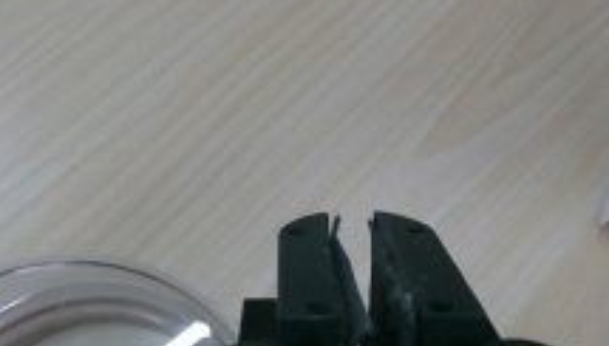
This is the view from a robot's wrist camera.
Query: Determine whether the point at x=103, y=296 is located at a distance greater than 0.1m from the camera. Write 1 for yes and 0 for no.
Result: 1
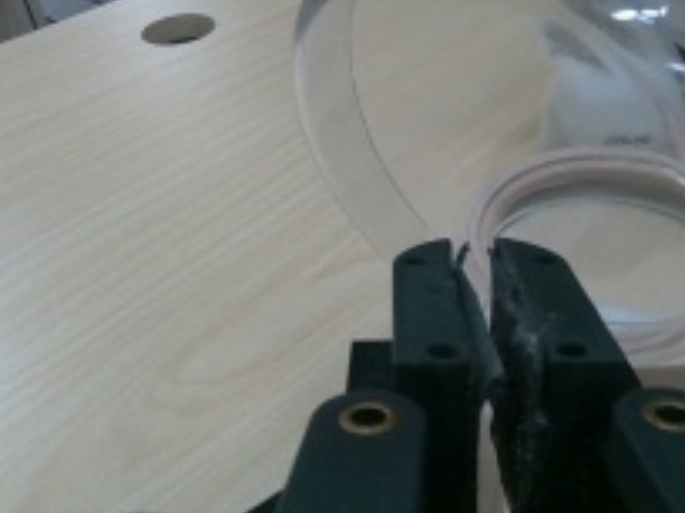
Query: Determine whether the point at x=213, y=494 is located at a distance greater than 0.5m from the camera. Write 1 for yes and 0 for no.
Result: 0
